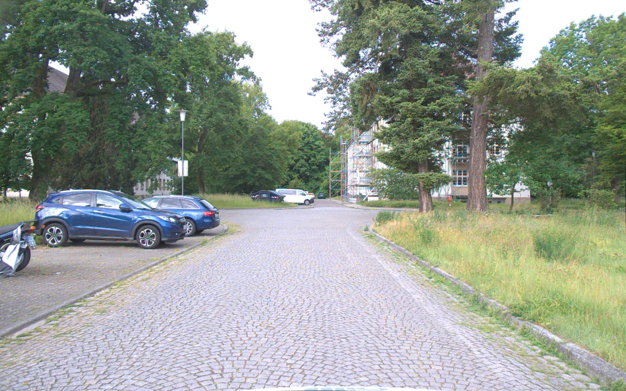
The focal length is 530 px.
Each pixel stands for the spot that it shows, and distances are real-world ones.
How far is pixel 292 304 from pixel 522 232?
10289 millimetres

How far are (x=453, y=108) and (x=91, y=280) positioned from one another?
20636mm

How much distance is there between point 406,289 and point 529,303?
2565 mm

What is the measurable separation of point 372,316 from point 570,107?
76.3ft

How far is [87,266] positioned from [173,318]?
19.9ft

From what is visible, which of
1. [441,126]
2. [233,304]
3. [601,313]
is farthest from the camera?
[441,126]

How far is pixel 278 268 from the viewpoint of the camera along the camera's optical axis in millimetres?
10901

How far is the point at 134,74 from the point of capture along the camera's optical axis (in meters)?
32.6

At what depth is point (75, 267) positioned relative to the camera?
11.4 m

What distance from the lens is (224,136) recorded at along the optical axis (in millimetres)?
68447

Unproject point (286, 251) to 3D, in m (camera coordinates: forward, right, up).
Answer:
(14.32, -0.87, -1.54)

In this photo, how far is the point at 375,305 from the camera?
7.55 m

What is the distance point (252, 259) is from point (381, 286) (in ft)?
13.2

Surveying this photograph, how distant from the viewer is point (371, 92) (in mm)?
27974

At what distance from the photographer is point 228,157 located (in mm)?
69040

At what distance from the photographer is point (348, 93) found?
30.9 metres

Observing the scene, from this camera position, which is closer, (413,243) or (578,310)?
(578,310)

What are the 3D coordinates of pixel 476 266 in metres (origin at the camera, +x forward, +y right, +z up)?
(10.22, 3.07, -1.38)

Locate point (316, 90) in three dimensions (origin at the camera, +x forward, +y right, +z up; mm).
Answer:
(31944, -77, 5895)

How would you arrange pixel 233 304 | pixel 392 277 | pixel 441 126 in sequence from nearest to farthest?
pixel 233 304 → pixel 392 277 → pixel 441 126

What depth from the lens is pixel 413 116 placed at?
85.6ft

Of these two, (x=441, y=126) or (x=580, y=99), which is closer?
(x=580, y=99)
